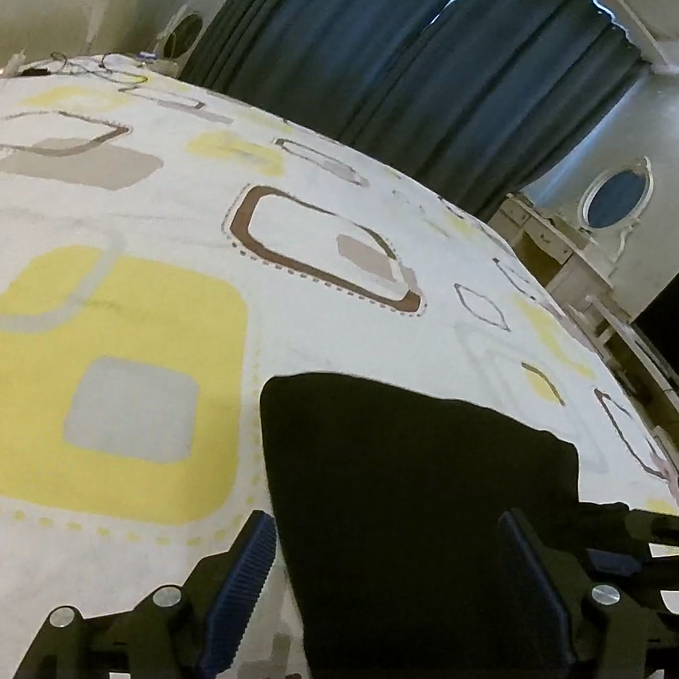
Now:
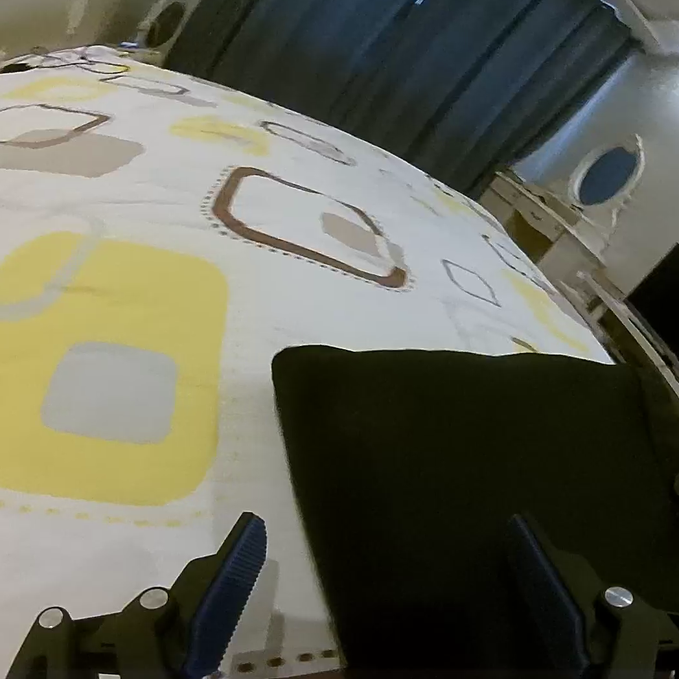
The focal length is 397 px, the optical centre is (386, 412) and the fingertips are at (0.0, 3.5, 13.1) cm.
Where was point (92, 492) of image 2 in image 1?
[114, 509]
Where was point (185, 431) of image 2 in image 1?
[207, 451]
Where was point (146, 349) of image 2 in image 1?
[167, 368]
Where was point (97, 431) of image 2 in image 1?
[120, 449]
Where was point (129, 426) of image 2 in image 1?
[151, 445]
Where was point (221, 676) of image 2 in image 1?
out of view
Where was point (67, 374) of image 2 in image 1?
[89, 390]
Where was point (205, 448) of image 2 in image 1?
[226, 469]
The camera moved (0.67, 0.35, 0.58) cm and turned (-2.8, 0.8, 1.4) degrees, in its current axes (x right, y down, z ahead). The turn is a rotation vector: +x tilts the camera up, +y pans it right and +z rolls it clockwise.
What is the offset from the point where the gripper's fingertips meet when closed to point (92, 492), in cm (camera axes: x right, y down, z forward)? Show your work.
In image 1: (114, 509)
Lens distortion: too large to triangulate
Estimated depth ≈ 13.0 cm
Right of the camera ≈ -12.3 cm
Down from the camera ≈ 3.4 cm
Offset = (right, down, depth) - fingertips = (-12.3, 3.4, 13.0) - (0.0, 3.5, 13.1) = (-12.3, -0.1, -0.1) cm
Between the fingers? no
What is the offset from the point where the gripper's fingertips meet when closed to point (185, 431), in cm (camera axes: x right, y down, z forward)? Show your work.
In image 1: (207, 451)
Lens distortion: too large to triangulate
Estimated depth ≈ 17.8 cm
Right of the camera ≈ -9.9 cm
Down from the camera ≈ 0.9 cm
Offset = (right, down, depth) - fingertips = (-9.9, 0.9, 17.8) - (0.0, 3.5, 13.1) = (-9.9, -2.6, 4.7) cm
Between the fingers? no
